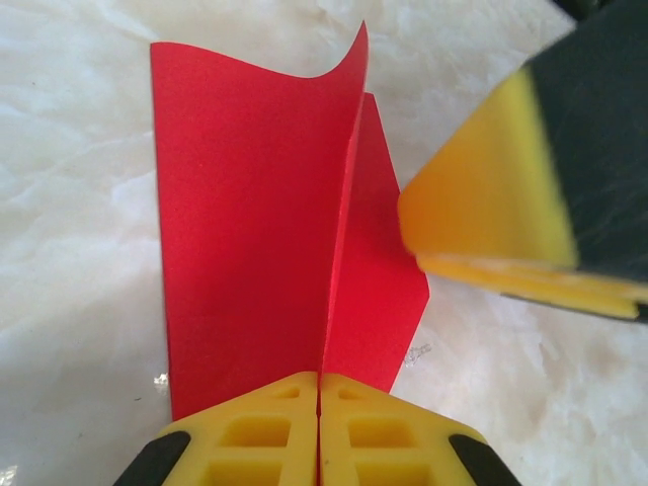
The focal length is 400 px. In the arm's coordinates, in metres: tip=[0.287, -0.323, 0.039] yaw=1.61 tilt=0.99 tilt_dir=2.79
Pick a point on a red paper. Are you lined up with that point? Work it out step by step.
Red paper: at (259, 164)
Spot straight below the gripper: (275, 397)
Offset right in the picture ≈ -0.011 m
Offset up in the picture ≈ 0.075 m
Picture right, in the arm's axes = (cos(yaw), sin(yaw)) = (cos(1.61), sin(1.61)) = (-0.039, 0.999)
Picture up, in the arm's axes = (-sin(yaw), cos(yaw)) = (-0.999, -0.039)
Move = offset right × picture right + offset up × picture up = -0.011 × (-0.039, 0.999) + 0.075 × (-0.999, -0.039) = (-0.074, -0.014) m
Target = tip + move = (0.287, -0.323) + (-0.074, -0.014) = (0.213, -0.337) m
Distance to move = √((-0.074)² + (-0.014)²) = 0.075 m
Lined up (within 0.02 m)? 0.075 ≥ 0.02, so no
